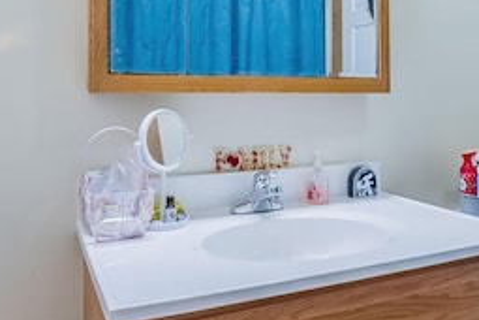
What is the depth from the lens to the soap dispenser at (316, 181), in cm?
157.9
